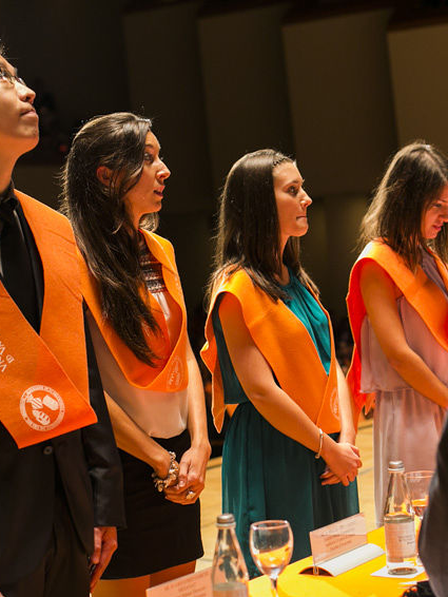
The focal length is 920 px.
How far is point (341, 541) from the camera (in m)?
1.868
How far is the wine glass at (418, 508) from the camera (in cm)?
185.8
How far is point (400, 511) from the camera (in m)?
1.781
